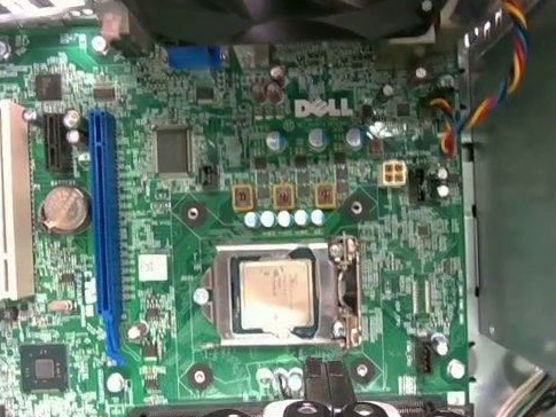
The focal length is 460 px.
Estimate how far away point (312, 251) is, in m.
0.21
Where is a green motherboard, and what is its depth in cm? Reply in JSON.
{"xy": [216, 125], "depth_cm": 20.9}
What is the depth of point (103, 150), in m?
0.20
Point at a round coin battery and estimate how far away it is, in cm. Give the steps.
Location: (62, 209)
Edges: (40, 209), (89, 209)
Apparent span = 89 − 40 = 49 px
Physical span ≈ 2.3 cm
Depth = focal length × physical span ÷ apparent span = 460 × 2.3 ÷ 49 = 21.6 cm
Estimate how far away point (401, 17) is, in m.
0.15
